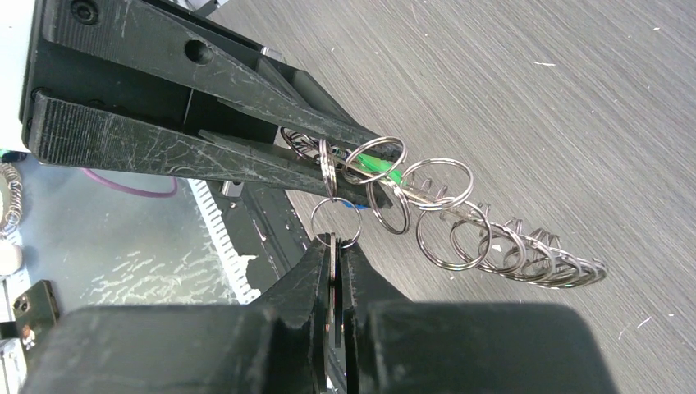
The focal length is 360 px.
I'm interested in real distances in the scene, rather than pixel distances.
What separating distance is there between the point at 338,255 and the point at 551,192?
1.237ft

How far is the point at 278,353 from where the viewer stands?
4.0 centimetres

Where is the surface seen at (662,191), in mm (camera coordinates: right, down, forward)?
(342, -11, 376)

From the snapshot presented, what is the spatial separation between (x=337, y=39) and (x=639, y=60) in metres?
0.39

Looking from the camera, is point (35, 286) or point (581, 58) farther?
point (35, 286)

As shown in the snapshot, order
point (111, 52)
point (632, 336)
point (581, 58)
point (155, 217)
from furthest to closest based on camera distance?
point (155, 217) > point (581, 58) > point (632, 336) > point (111, 52)

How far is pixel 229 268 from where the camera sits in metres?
0.49

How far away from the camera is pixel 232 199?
0.51 metres

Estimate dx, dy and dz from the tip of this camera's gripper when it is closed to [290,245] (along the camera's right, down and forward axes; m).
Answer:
(-0.068, 0.040, 0.329)

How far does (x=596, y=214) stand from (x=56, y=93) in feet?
1.53

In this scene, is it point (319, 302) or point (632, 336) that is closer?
point (319, 302)

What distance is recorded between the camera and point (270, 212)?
498 mm

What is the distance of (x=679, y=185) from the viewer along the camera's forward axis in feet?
1.22

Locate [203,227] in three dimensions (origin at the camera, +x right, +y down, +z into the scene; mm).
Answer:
(-205, 38, 520)

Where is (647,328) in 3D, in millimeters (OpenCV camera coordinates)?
(306, 128, 353)

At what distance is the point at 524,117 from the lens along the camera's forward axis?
433 millimetres

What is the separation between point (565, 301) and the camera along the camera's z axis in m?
0.38

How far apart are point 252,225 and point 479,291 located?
30.7 centimetres

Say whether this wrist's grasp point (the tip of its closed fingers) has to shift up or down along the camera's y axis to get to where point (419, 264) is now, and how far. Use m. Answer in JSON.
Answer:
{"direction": "down", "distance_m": 0.058}

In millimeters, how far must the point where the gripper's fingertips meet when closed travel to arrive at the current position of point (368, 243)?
306

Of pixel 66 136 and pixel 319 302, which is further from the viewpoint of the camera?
pixel 66 136

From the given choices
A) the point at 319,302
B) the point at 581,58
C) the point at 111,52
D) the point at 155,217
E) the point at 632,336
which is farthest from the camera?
the point at 155,217

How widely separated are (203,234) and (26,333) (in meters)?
0.34

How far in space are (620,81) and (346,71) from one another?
0.34 metres

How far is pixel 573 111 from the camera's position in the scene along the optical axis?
41.9 cm

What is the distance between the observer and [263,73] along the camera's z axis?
156mm

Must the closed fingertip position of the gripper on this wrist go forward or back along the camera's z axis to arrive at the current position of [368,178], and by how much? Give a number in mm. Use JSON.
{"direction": "back", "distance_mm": 19}
